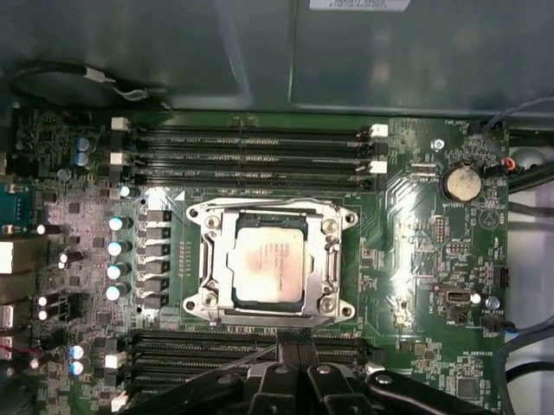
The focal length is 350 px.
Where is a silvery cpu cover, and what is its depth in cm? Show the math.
Pixel: (226, 233)
Edge pixels: (200, 258), (341, 263)
Size in the image = sqrt((341 - 200)**2 + (263 - 258)**2) = 141 px
Actual size ~ 8.3 cm
Distance from the camera = focal length * actual size / size in the image = 350 * 8.3 / 141 = 20.6 cm
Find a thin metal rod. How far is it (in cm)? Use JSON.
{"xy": [247, 359], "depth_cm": 20.0}
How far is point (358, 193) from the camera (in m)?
0.207
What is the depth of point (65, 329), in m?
0.208
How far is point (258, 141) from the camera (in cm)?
20.7
